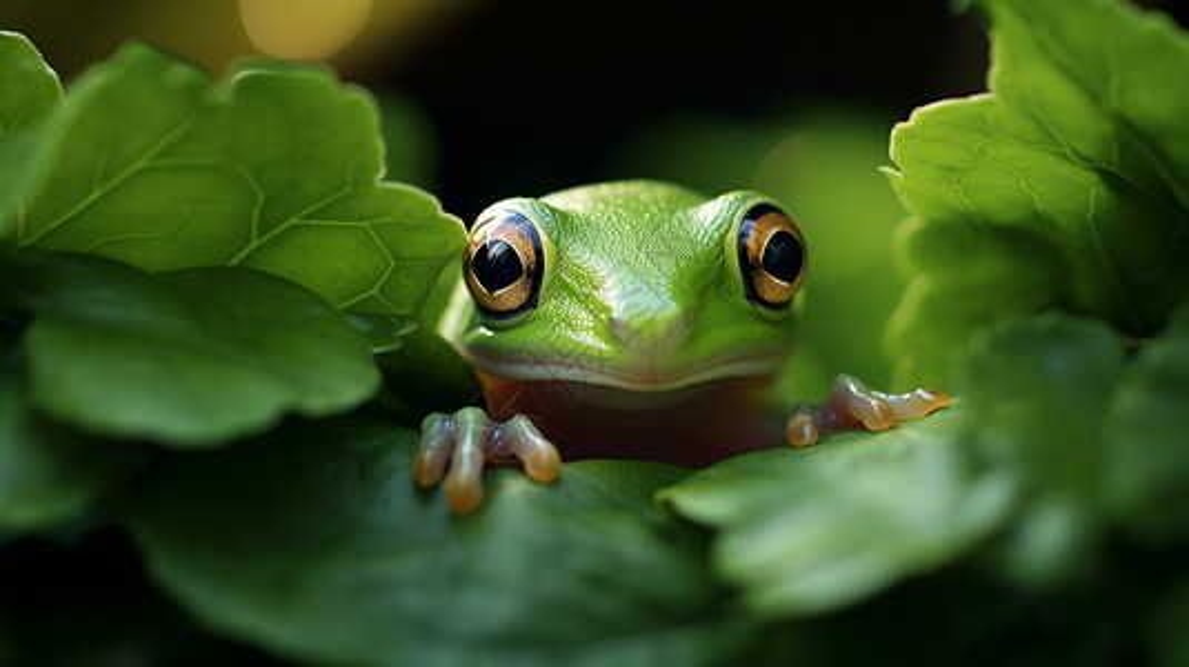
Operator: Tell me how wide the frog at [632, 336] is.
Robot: 2.1 cm
